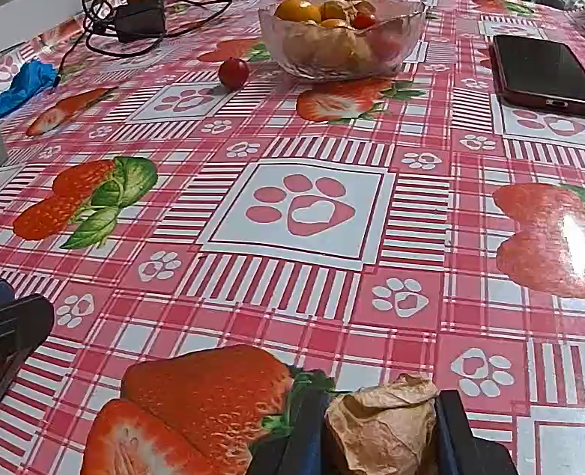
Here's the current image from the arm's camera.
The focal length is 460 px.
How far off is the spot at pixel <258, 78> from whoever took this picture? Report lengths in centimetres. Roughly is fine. ~34 cm.
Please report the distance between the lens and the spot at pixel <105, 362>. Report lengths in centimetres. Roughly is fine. ~15 cm.
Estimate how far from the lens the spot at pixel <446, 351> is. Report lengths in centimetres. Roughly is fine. ~13 cm.
